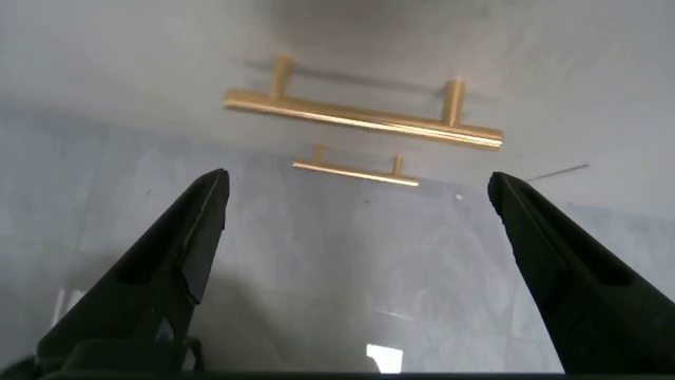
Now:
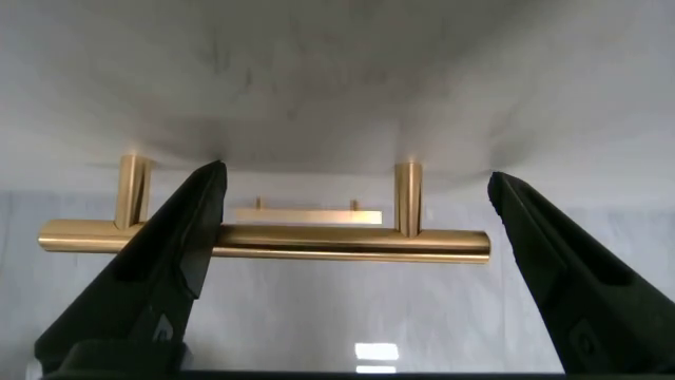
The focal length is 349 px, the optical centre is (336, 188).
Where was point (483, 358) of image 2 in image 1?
[489, 333]
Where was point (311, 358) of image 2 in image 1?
[337, 308]
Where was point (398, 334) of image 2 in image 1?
[414, 300]
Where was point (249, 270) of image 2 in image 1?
[295, 226]
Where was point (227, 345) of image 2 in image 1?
[268, 286]
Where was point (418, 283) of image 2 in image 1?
[439, 258]
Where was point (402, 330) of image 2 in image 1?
[418, 298]
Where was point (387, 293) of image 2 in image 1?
[410, 263]
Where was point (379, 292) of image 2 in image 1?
[403, 261]
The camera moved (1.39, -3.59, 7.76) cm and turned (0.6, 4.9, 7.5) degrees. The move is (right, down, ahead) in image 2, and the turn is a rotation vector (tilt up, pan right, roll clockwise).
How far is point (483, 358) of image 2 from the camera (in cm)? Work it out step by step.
Same point in image 1: (489, 333)
Lens distortion: small
Corrected for the turn = (489, 333) rotated by (-0.6, -4.9, -7.5) degrees = (472, 313)
Parallax in y = 313 - 358 = -45 px
Pixels from centre = 313 - 188 = 125 px
Depth = (focal length * move down - pixels from centre * move ahead) / parallax = (349 * (-3.59) - 125 * 7.76) / (-45) = (-1252.91 - 970) / (-45) = -2222.91 / (-45) = 49.4 cm
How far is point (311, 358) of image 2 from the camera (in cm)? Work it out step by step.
Same point in image 1: (337, 308)
Lens distortion: small
Corrected for the turn = (337, 308) rotated by (-0.6, -4.9, -7.5) degrees = (323, 313)
Parallax in y = 313 - 358 = -45 px
Pixels from centre = 313 - 188 = 125 px
Depth = (focal length * move down - pixels from centre * move ahead) / parallax = (349 * (-3.59) - 125 * 7.76) / (-45) = (-1252.91 - 970) / (-45) = -2222.91 / (-45) = 49.4 cm
